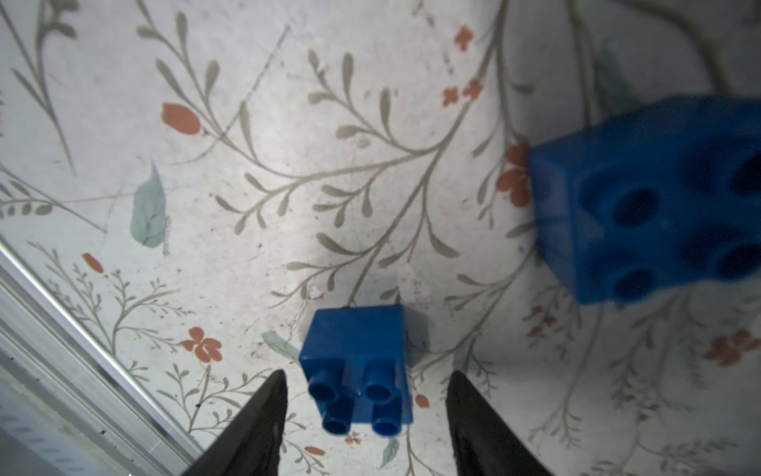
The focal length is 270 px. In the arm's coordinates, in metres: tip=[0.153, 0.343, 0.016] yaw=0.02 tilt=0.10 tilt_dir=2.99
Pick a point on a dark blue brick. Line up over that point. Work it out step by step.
Dark blue brick: at (355, 354)
Spot straight below the gripper: (371, 384)
Error right in the picture ≈ -0.003 m
Error up in the picture ≈ 0.025 m
Picture right, in the arm's axes = (cos(yaw), sin(yaw)) = (cos(0.02), sin(0.02)) = (1.000, 0.020)
Picture up, in the arm's axes = (-sin(yaw), cos(yaw)) = (-0.020, 1.000)
Move = error right × picture right + error up × picture up = -0.003 × (1.000, 0.020) + 0.025 × (-0.020, 1.000) = (-0.004, 0.025) m
New position = tip + move = (0.153, 0.343) + (-0.004, 0.025) = (0.149, 0.368) m
Length of the move = √((-0.004)² + 0.025²) = 0.025 m
Lined up before moving (within 0.02 m)? 0.025 ≥ 0.02, so no
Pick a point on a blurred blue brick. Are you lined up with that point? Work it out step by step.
Blurred blue brick: at (651, 215)
Spot straight below the gripper: (371, 384)
Error right in the picture ≈ 0.051 m
Error up in the picture ≈ 0.069 m
Picture right, in the arm's axes = (cos(yaw), sin(yaw)) = (cos(0.02), sin(0.02)) = (1.000, 0.020)
Picture up, in the arm's axes = (-sin(yaw), cos(yaw)) = (-0.020, 1.000)
Move = error right × picture right + error up × picture up = 0.051 × (1.000, 0.020) + 0.069 × (-0.020, 1.000) = (0.050, 0.070) m
New position = tip + move = (0.153, 0.343) + (0.050, 0.070) = (0.203, 0.413) m
Length of the move = √(0.050² + 0.070²) = 0.086 m
Lined up (within 0.02 m)? 0.086 ≥ 0.02, so no
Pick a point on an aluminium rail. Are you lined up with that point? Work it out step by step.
Aluminium rail: at (82, 330)
Spot straight below the gripper: (371, 384)
Error right in the picture ≈ -0.129 m
Error up in the picture ≈ 0.000 m
Picture right, in the arm's axes = (cos(yaw), sin(yaw)) = (cos(0.02), sin(0.02)) = (1.000, 0.020)
Picture up, in the arm's axes = (-sin(yaw), cos(yaw)) = (-0.020, 1.000)
Move = error right × picture right + error up × picture up = -0.129 × (1.000, 0.020) + 0.000 × (-0.020, 1.000) = (-0.129, -0.003) m
New position = tip + move = (0.153, 0.343) + (-0.129, -0.003) = (0.024, 0.340) m
Length of the move = √((-0.129)² + (-0.003)²) = 0.129 m
Lined up (within 0.02 m)? 0.129 ≥ 0.02, so no
